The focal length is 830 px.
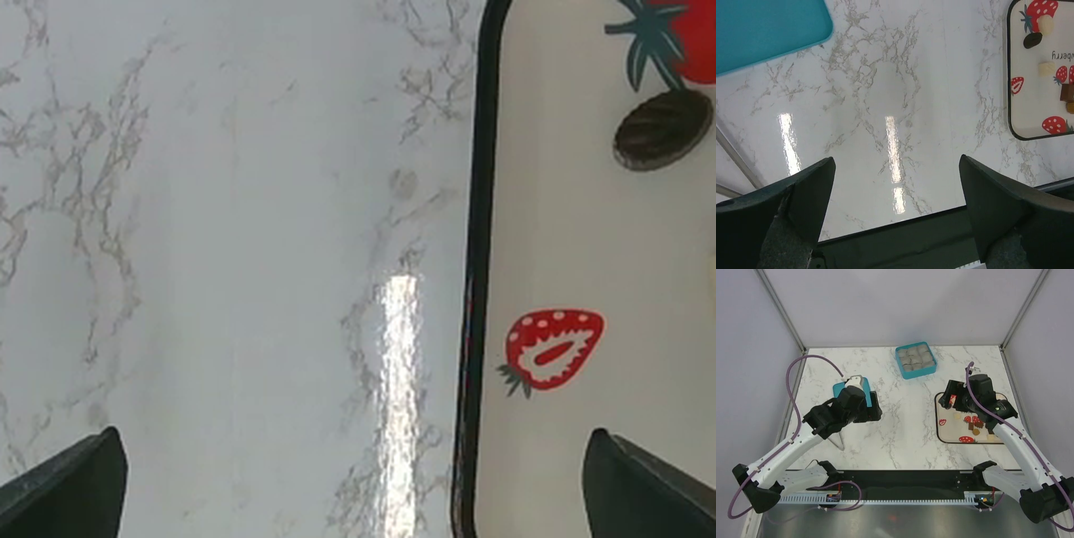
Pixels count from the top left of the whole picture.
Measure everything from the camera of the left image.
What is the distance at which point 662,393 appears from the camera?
0.304 metres

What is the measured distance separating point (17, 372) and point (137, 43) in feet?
0.586

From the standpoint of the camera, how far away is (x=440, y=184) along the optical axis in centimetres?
34.0

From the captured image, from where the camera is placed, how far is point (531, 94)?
1.052 ft

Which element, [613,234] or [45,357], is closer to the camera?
[613,234]

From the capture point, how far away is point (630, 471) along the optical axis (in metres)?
0.124

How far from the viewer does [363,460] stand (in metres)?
0.353

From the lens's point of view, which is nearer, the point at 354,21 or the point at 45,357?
the point at 354,21

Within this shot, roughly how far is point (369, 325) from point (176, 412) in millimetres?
109

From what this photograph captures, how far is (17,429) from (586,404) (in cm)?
29.3

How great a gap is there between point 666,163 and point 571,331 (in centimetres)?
7.0

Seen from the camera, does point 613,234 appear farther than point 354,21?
No

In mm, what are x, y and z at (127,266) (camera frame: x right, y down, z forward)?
(-112, -1, 400)

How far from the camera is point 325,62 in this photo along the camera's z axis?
0.360 metres

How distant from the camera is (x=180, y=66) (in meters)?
0.388

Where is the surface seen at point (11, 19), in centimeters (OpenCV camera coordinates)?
(-17.5, -12.5, 42.6)

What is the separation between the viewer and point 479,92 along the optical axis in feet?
1.038
